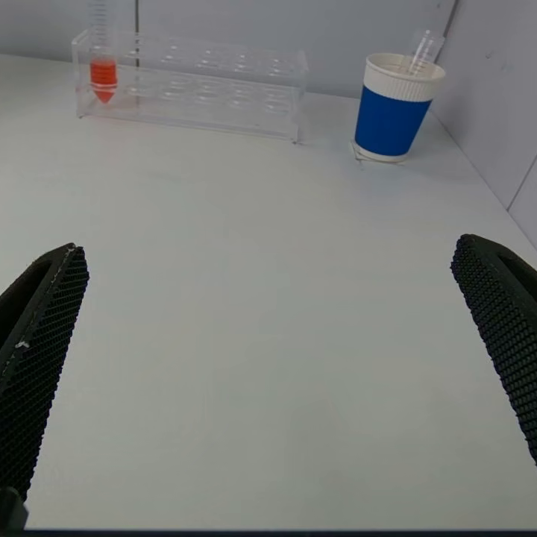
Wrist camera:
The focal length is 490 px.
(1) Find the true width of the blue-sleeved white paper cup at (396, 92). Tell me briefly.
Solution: I'd put it at 2.5 inches.
